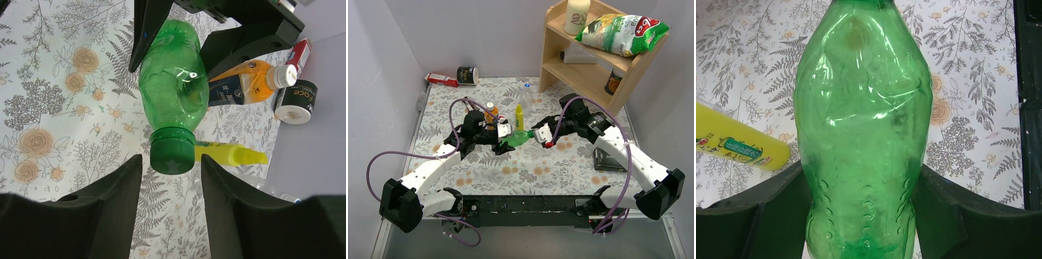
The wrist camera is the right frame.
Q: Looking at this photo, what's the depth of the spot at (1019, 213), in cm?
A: Approx. 6.8 cm.
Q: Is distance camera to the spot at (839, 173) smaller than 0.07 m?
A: No.
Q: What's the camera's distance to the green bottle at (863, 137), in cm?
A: Approx. 8.8 cm.
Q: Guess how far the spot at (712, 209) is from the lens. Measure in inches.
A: Approx. 2.5 in.
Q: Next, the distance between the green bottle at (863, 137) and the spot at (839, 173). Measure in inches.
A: Approx. 0.7 in.
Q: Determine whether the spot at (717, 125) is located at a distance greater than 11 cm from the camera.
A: Yes.
